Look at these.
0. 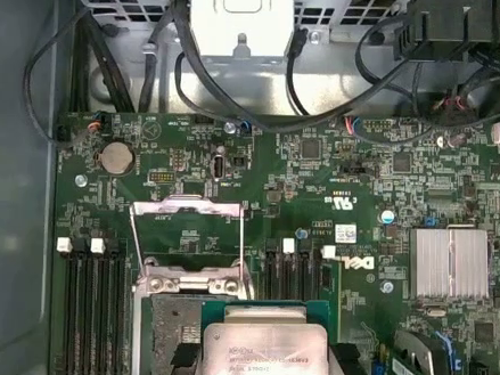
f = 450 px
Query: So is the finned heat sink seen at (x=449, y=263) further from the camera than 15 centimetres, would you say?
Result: Yes.
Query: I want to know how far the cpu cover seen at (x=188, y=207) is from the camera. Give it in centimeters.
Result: 28.2
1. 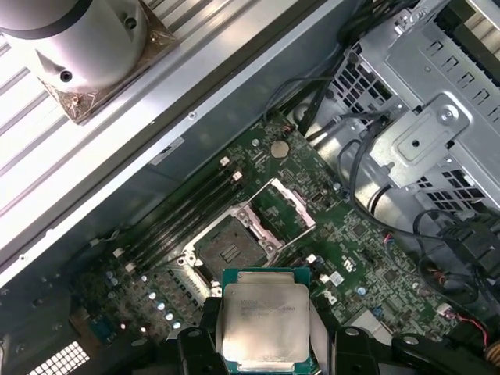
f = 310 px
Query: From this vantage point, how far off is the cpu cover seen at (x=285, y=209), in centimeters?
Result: 33.8
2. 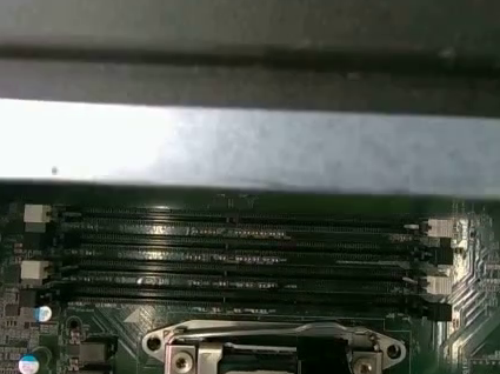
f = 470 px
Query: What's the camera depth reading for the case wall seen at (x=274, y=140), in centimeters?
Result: 3.8
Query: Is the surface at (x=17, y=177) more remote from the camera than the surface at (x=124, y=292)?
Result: No.
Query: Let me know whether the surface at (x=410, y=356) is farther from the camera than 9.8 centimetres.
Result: Yes.
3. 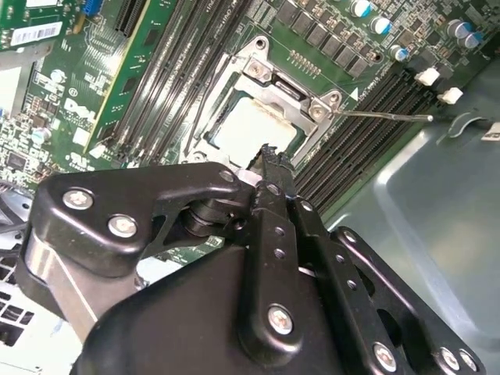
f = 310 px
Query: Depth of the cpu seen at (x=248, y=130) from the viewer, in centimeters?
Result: 19.8
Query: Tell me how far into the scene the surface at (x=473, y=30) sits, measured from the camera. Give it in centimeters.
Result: 17.1
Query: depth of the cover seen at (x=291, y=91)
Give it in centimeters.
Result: 18.7
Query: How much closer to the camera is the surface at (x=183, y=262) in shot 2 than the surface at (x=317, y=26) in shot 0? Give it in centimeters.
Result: 11.6
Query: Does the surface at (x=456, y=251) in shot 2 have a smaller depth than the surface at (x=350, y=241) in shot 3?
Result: No.
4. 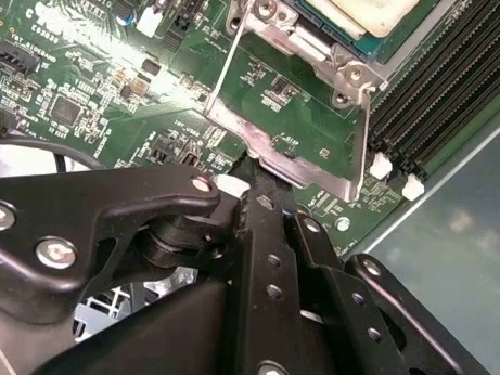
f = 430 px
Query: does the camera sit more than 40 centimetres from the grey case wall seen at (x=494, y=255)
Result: No.
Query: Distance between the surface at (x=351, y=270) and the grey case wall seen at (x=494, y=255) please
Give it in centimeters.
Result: 8.5
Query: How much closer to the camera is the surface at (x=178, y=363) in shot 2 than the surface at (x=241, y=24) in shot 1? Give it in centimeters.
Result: 19.5
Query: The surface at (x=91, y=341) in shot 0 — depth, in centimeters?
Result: 27.9
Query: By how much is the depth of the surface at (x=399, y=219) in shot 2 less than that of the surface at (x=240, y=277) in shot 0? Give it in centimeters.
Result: 9.2
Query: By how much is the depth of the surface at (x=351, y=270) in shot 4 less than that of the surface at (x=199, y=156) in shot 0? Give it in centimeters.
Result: 17.0
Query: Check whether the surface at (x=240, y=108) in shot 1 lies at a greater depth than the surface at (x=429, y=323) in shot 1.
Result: No.
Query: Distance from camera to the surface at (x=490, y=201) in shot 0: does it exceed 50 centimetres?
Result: No.
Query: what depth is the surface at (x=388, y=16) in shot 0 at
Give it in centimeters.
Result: 28.6
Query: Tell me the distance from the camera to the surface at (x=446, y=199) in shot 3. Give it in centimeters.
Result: 17.0
